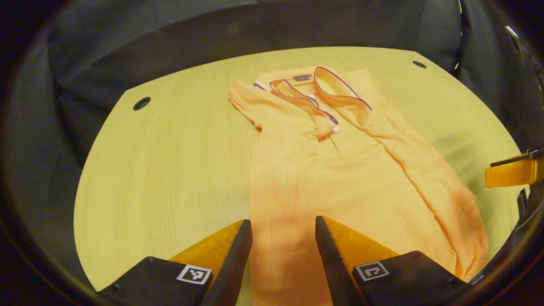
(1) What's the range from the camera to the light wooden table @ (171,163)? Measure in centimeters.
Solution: 26.5 centimeters.
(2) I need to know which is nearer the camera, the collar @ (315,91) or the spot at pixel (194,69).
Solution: The collar @ (315,91).
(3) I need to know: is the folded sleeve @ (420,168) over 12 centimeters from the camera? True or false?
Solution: True.
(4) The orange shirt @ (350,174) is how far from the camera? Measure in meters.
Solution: 0.203 meters.
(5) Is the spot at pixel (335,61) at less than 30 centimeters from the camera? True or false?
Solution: False.
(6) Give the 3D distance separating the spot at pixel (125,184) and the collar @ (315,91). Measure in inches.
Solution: 15.9 inches.
